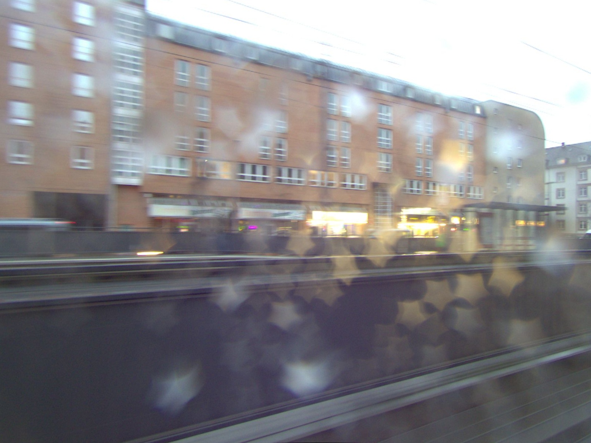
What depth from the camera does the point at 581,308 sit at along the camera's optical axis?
3.71m

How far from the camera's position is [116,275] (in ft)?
33.1

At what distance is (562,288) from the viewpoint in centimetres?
352

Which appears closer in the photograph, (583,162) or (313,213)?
(313,213)

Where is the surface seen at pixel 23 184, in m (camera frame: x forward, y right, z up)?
(28.36, -20.08, 2.65)

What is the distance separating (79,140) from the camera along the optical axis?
98.2ft

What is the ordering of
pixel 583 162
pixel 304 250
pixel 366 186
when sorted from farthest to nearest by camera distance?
1. pixel 583 162
2. pixel 366 186
3. pixel 304 250

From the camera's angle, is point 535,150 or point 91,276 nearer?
point 91,276

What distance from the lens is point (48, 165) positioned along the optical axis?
2910cm

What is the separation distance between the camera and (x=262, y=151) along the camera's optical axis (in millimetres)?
38406

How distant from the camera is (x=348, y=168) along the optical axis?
133 feet

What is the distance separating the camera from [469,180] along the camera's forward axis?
4918cm

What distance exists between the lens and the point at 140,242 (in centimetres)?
1362

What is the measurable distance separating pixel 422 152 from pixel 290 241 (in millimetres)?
34758

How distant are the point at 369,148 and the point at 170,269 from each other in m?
34.8

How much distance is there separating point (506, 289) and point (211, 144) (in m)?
33.4

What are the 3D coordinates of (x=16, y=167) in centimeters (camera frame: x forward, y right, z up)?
(2825, -2047, 384)

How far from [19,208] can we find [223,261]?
24.9m

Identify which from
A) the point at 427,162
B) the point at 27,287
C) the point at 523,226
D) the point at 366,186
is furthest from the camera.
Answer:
the point at 427,162

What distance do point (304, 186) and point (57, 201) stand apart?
25.2 m

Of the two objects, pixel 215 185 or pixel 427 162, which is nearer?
pixel 215 185

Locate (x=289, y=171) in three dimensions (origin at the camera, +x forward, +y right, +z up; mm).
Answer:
(41303, -619, 5489)

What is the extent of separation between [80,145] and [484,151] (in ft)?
158
